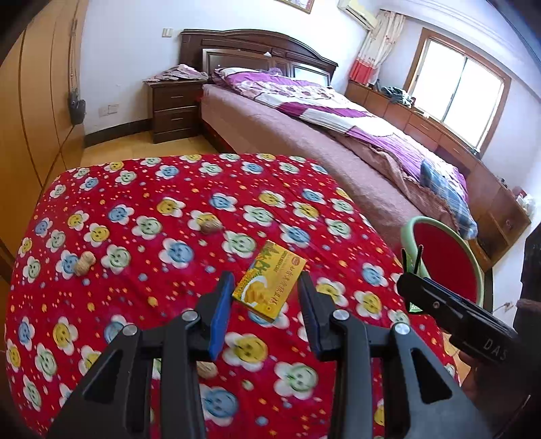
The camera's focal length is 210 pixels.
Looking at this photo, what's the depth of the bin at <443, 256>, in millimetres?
347
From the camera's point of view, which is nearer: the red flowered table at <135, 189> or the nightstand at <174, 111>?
red flowered table
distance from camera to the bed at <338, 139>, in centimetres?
91.6
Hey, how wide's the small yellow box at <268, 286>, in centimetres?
2.7
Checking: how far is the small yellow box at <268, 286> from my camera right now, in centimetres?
10.8
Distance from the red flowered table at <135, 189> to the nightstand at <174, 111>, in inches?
57.9
